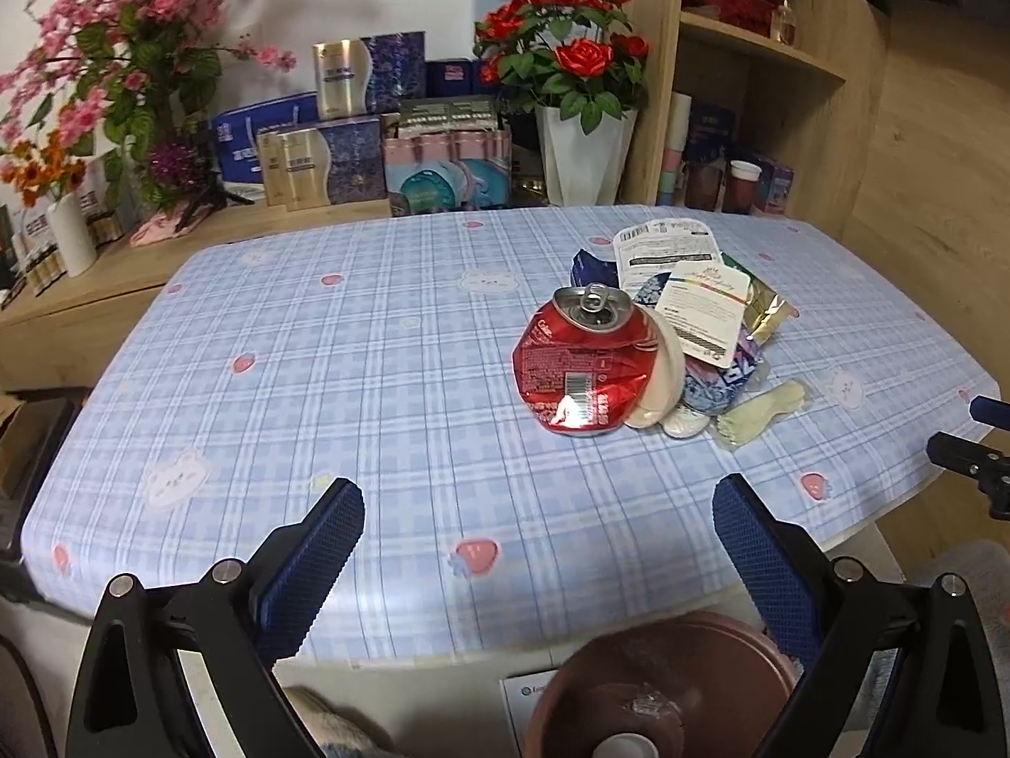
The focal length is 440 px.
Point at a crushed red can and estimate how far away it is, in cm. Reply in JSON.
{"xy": [587, 351], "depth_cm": 27.1}
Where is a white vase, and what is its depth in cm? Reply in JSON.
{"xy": [583, 165], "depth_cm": 68.0}
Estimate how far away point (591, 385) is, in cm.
30.4
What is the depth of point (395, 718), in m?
0.469
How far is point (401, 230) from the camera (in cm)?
59.5
